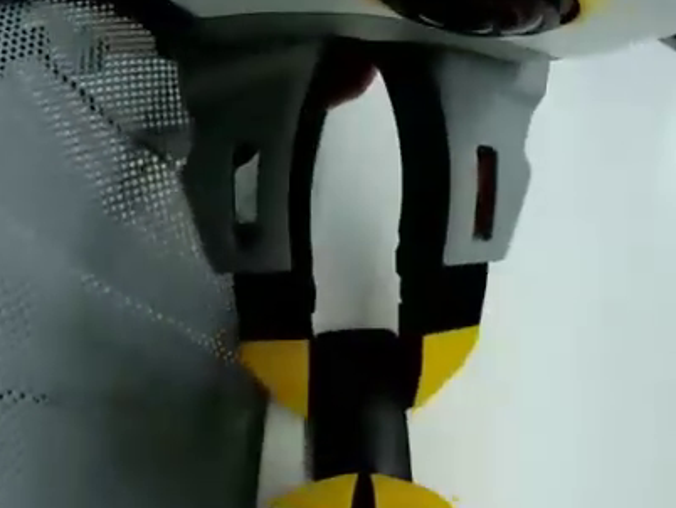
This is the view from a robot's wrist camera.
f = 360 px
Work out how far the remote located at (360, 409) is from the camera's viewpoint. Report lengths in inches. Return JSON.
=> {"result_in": 4.5}
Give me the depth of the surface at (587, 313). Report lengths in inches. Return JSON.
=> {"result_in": 5.8}
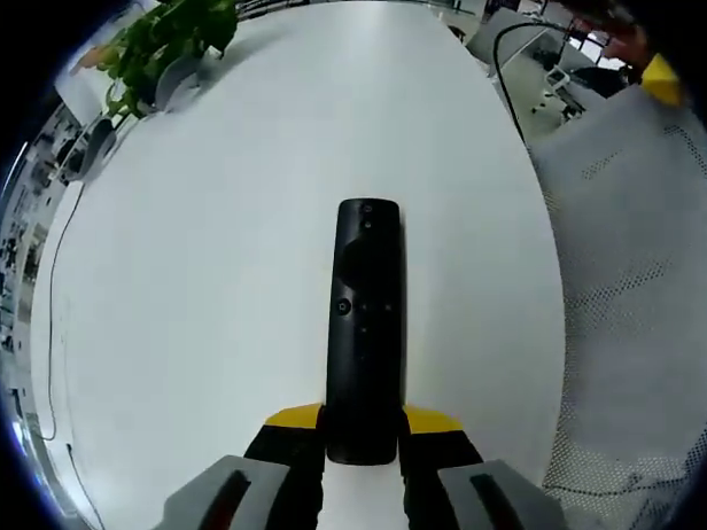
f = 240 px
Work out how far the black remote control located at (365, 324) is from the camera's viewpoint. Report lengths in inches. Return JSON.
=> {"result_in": 4.4}
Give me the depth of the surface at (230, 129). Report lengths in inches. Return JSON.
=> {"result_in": 8.0}
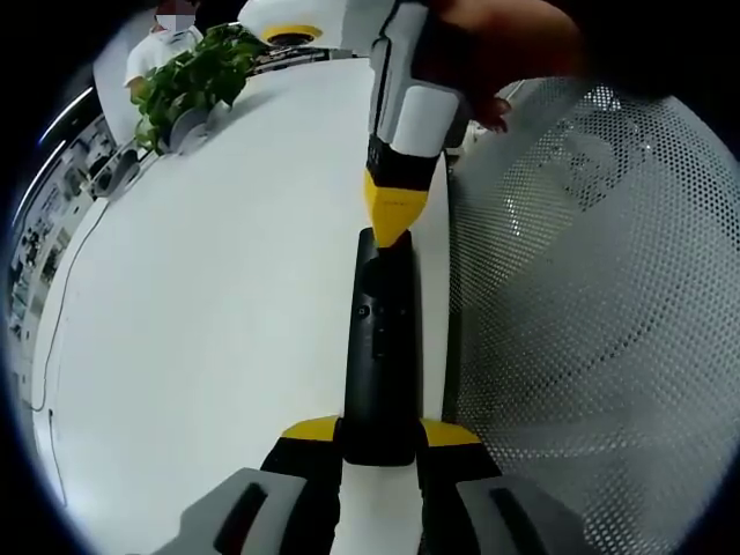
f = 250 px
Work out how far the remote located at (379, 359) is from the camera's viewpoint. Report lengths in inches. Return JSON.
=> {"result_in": 4.8}
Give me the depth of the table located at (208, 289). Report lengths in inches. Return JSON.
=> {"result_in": 6.2}
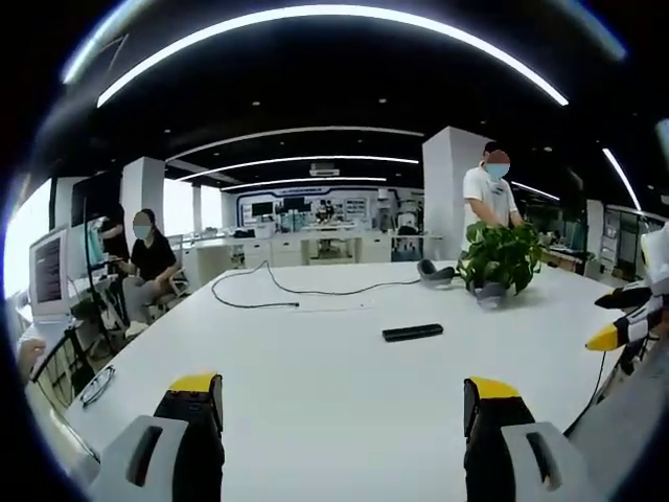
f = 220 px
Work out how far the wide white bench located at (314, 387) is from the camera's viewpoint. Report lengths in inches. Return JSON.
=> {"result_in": 13.0}
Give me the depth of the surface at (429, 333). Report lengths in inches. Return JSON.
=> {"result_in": 18.9}
